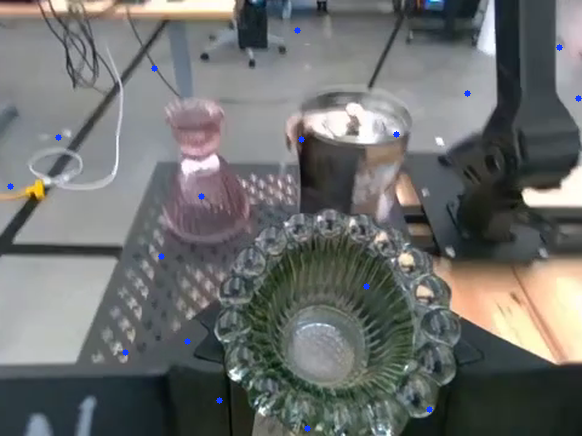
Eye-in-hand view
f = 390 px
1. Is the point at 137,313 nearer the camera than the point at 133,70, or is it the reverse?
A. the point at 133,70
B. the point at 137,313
B
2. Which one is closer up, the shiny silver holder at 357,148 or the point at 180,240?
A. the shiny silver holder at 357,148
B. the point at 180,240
A
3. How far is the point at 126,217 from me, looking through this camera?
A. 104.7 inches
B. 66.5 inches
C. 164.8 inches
B
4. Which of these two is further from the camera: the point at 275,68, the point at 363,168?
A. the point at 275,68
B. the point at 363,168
A
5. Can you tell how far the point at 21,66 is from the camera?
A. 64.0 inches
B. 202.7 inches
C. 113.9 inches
C
